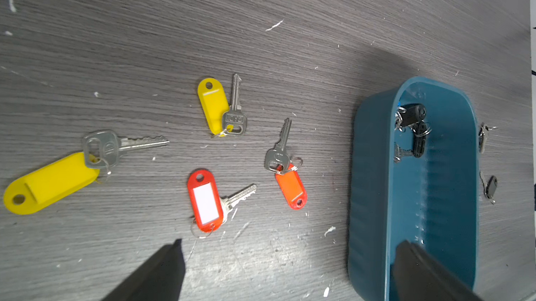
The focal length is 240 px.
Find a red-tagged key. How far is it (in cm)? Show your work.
Position in the image: (204, 194)
Edge pixels: (198, 170), (213, 230)
Apparent size = √((213 - 198)² + (230 - 170)²) = 62 px
Real size ≈ 4.9 cm
Distance from the camera = focal length × real size / apparent size = 240 × 4.9 / 62 = 19.0 cm
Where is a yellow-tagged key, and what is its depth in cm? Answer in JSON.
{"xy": [52, 182], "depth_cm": 15.5}
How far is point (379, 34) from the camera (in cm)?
31.6
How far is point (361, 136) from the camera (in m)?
0.26
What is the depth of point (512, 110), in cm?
50.9
